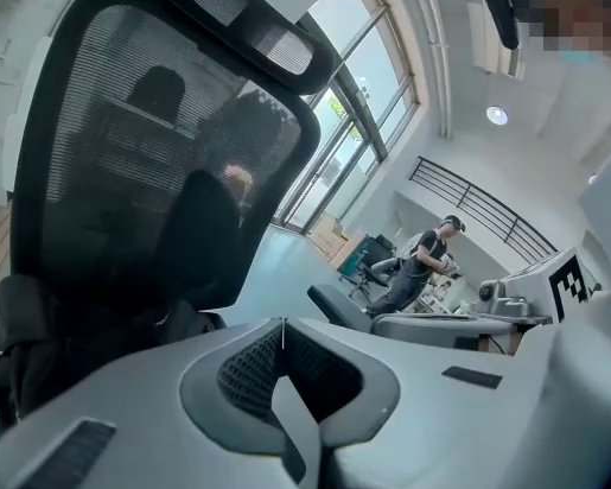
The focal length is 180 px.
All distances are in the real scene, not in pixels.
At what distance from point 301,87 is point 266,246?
2088 mm

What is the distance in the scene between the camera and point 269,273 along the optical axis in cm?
180.5

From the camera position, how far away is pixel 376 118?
3.084 meters

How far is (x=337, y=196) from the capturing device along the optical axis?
3.808 meters

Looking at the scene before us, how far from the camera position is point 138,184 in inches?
7.28

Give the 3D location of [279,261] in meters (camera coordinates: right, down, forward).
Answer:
(-0.315, 0.212, 2.160)

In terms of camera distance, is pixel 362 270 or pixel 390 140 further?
pixel 390 140

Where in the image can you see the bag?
(78, 332)

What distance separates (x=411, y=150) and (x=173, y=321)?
5.458 metres

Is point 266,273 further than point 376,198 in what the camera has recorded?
No

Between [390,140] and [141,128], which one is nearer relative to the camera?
[141,128]

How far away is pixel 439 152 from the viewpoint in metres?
4.251

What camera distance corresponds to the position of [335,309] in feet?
0.963

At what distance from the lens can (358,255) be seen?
3.230m

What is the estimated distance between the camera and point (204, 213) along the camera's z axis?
0.276 m

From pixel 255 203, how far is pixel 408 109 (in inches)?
208.40

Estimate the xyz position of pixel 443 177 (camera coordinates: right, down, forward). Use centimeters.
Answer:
(384.2, -176.2, 419.1)

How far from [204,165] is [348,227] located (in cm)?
423.5

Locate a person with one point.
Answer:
[428,252]
